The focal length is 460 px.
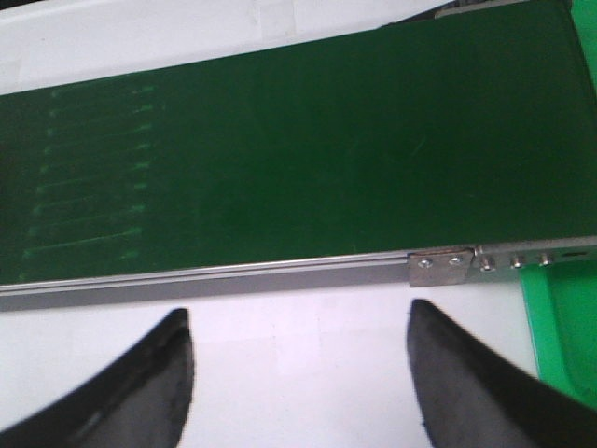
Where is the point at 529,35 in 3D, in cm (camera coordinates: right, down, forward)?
(14.0, -10.6, 27.7)

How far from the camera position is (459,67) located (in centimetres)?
27.9

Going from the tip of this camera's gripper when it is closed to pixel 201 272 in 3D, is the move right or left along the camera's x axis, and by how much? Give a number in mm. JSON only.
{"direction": "left", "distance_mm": 59}

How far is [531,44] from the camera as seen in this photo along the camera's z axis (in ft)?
0.90

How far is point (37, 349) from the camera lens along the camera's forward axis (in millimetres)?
351

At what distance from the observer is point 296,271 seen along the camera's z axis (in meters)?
0.27

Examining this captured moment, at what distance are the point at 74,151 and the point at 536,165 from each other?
291mm

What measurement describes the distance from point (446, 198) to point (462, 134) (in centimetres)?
4.0

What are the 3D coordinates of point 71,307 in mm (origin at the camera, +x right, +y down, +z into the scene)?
(-173, 73, 357)

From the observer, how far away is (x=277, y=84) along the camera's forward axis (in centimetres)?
30.2

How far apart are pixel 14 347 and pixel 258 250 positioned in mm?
230

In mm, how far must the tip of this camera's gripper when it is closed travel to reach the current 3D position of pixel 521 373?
51

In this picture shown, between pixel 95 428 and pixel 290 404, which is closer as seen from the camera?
pixel 95 428

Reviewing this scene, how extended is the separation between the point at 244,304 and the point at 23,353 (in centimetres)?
17.7

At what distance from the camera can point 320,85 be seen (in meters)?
0.29

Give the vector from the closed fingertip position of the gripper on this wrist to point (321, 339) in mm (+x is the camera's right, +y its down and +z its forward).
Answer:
(14, 52, 192)

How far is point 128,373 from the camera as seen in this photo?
0.08 meters

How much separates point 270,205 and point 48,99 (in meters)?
0.20

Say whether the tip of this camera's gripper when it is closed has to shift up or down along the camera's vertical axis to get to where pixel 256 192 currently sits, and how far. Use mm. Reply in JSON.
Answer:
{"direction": "up", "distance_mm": 44}

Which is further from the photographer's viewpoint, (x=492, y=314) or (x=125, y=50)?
(x=125, y=50)

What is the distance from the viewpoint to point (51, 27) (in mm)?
481

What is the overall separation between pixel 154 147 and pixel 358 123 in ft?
0.44

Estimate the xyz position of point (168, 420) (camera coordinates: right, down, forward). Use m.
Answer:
(-0.026, 0.043, 0.096)

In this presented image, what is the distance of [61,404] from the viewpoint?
0.07 m

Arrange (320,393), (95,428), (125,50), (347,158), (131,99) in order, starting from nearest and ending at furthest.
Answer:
(95,428), (347,158), (320,393), (131,99), (125,50)

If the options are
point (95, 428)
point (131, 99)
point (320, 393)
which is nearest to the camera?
point (95, 428)

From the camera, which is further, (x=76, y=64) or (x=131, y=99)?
(x=76, y=64)
